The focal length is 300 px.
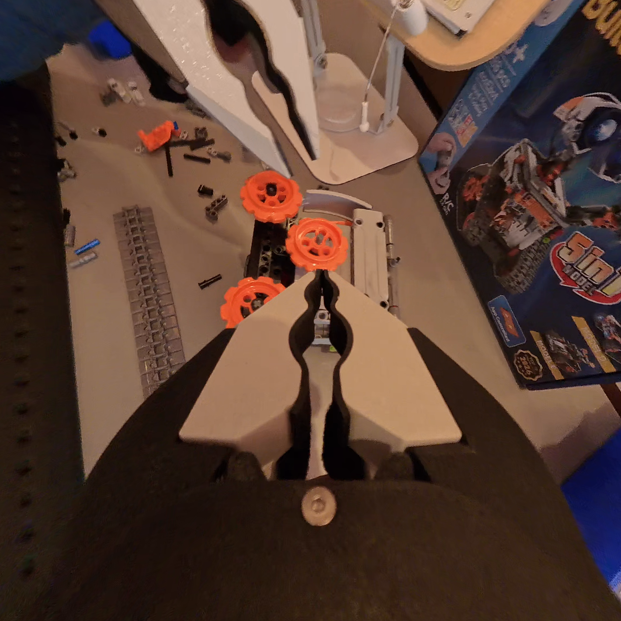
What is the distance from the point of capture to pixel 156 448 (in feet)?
0.21

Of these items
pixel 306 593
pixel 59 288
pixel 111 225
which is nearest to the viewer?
pixel 306 593

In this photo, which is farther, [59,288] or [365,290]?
[59,288]

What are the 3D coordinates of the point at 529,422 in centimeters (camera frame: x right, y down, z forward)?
(22.5, 11.3, 29.7)

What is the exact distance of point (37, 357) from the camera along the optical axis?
25.9 centimetres

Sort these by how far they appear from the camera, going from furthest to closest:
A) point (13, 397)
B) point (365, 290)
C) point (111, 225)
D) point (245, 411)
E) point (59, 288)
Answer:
point (111, 225), point (59, 288), point (13, 397), point (365, 290), point (245, 411)

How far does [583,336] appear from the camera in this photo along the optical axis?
236mm

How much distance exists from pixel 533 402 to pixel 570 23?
1.073 feet

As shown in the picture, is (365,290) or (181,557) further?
(365,290)

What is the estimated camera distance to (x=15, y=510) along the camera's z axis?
0.22 meters

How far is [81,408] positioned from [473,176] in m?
0.44

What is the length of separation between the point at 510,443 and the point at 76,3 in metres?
0.37

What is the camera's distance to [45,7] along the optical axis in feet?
0.72

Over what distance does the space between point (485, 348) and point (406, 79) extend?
1.426 feet

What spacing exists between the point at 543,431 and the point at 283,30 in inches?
15.46

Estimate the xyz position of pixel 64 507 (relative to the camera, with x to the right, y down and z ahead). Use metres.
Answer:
(-0.178, 0.144, 0.231)

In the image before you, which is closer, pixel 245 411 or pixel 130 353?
pixel 245 411

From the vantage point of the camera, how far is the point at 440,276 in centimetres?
34.4

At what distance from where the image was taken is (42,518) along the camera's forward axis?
225 millimetres

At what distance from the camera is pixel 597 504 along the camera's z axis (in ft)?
0.75

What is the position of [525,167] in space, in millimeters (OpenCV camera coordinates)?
(196, -130, 255)

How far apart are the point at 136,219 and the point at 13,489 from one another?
0.25m

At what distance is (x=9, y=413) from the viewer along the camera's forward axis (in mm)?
243
